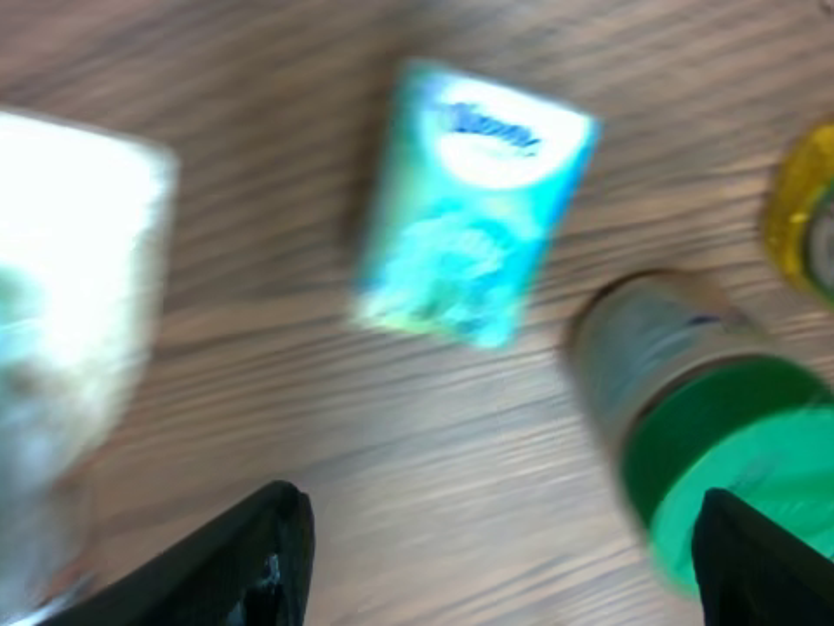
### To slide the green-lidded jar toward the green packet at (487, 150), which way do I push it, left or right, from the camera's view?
left

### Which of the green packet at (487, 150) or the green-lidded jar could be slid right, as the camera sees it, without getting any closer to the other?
the green-lidded jar

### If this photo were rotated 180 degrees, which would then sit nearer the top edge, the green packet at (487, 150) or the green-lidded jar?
the green-lidded jar

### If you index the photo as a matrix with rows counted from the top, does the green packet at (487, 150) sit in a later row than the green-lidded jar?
no

